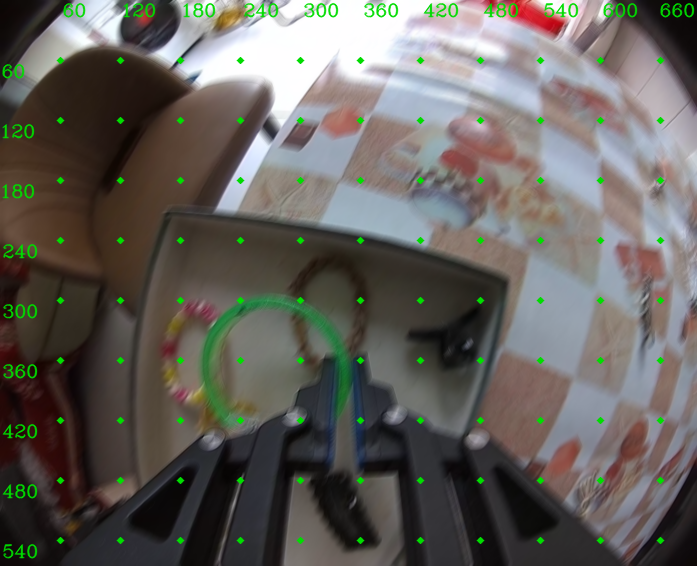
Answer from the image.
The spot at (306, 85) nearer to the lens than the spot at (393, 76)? No
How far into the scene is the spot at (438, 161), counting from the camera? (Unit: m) 0.154 m
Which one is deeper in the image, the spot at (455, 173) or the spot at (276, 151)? The spot at (276, 151)
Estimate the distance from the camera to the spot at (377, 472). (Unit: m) 0.066 m
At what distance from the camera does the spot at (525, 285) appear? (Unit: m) 0.139 m
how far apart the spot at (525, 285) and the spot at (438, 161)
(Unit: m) 0.098 m
